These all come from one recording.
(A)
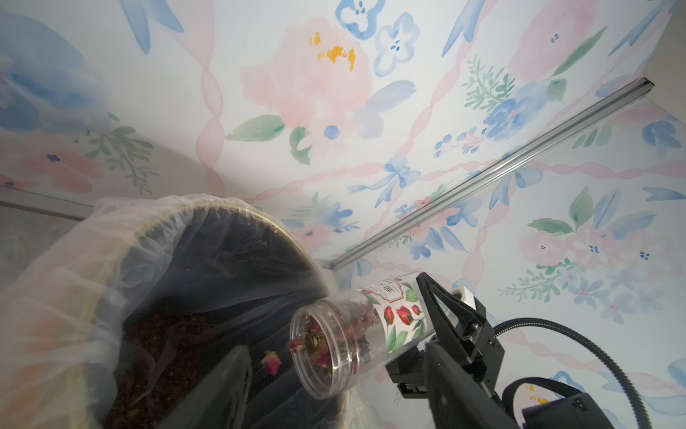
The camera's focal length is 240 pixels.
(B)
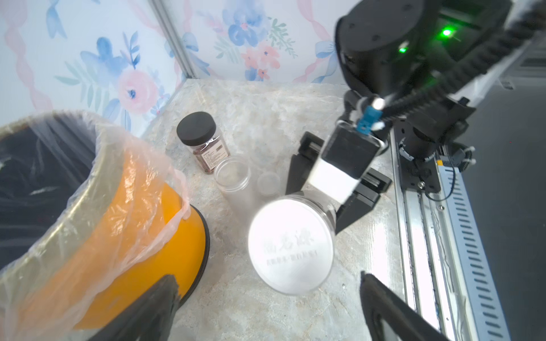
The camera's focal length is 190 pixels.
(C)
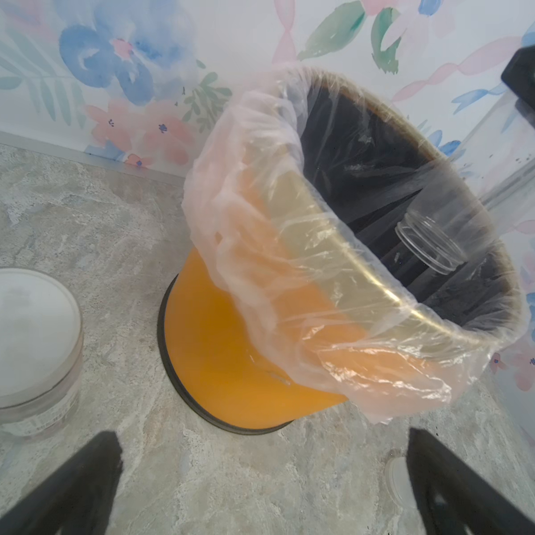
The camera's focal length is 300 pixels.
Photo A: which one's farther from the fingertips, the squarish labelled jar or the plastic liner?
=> plastic liner
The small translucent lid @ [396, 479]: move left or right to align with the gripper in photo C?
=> left
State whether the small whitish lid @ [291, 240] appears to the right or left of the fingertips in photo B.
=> right
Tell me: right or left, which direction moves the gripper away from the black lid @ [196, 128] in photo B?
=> right
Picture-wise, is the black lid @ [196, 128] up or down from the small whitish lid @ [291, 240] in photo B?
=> up
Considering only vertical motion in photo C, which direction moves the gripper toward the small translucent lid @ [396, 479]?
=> down
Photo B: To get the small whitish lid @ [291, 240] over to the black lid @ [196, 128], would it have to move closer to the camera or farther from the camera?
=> farther
